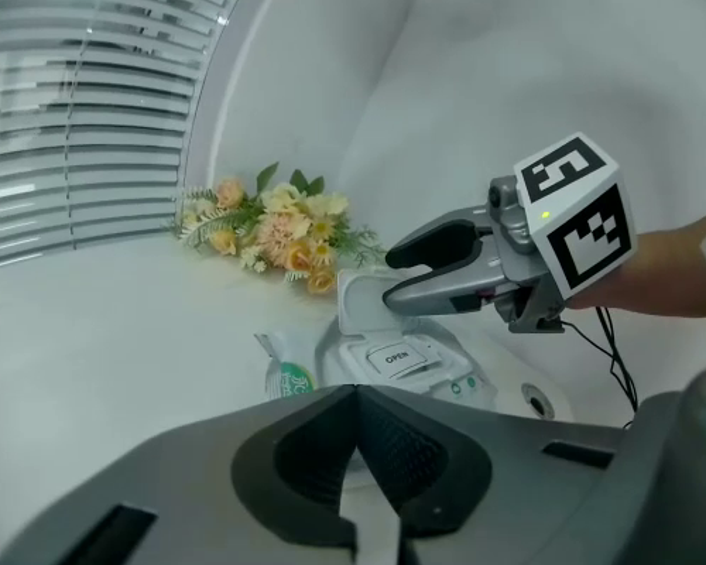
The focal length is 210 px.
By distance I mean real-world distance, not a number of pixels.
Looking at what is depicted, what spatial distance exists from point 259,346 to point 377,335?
0.107 m

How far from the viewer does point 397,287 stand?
0.172 meters

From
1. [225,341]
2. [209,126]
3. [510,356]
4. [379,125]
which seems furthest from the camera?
[379,125]

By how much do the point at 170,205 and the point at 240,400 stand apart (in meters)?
0.297

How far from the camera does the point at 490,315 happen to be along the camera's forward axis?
347mm

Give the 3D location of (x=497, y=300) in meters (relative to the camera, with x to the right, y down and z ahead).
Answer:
(0.108, 0.014, 0.140)

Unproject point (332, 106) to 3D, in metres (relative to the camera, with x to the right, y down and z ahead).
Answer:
(-0.041, -0.330, 0.331)

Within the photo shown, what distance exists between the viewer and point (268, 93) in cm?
24.2

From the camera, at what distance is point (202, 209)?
22.8 centimetres

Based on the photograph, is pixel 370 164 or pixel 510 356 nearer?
pixel 510 356

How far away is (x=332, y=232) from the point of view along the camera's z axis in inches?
9.83

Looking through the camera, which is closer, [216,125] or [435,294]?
[435,294]

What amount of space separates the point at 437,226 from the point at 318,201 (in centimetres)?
12.7

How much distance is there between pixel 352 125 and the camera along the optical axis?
0.393 meters

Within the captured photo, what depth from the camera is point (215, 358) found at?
0.511ft

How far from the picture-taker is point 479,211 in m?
0.180

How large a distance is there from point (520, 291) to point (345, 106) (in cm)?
44.0

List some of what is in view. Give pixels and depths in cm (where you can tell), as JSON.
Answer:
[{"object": "wet wipes pack", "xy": [405, 367], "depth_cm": 15.1}, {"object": "cable grommet", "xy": [535, 404]}]
